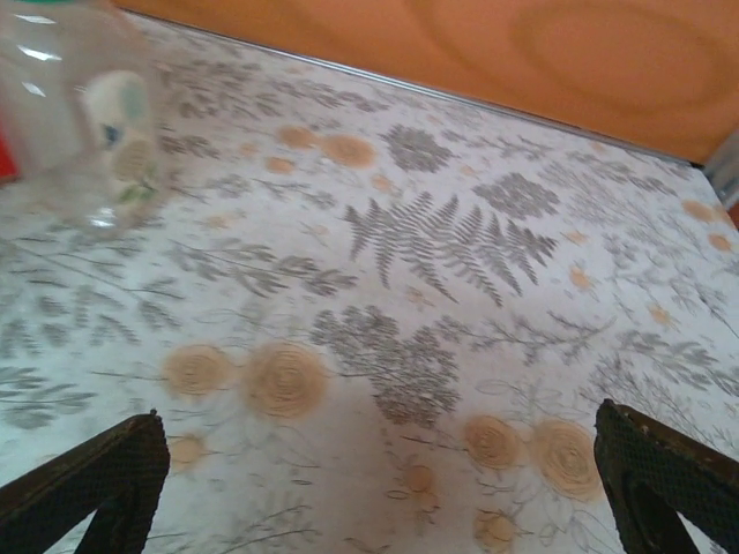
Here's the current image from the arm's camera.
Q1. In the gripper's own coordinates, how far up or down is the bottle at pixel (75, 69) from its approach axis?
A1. 2.6 in up

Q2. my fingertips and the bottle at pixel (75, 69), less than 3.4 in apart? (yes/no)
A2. no

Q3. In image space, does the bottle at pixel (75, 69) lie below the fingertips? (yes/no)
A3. no

